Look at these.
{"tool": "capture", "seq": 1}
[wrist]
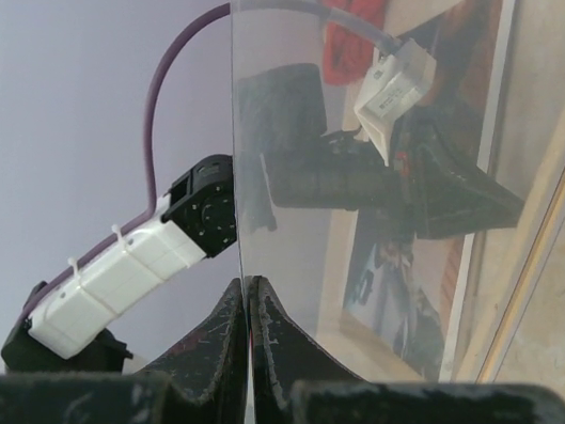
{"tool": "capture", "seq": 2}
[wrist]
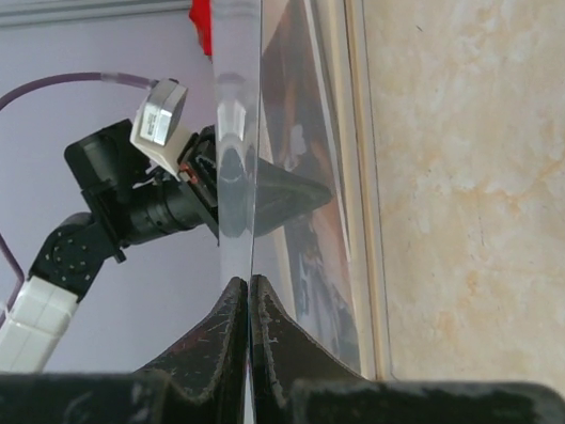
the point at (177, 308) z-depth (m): 0.857
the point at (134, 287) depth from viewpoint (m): 0.843
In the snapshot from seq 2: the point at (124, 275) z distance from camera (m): 0.840
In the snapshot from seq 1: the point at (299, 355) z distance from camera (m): 0.084
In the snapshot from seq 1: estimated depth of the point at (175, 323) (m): 0.845
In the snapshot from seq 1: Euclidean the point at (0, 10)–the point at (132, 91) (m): 0.244
